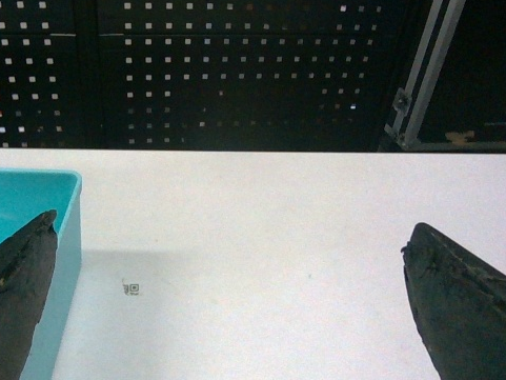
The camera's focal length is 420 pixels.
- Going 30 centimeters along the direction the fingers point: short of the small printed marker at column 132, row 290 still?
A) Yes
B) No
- B
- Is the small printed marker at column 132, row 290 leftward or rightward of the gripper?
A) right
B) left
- B
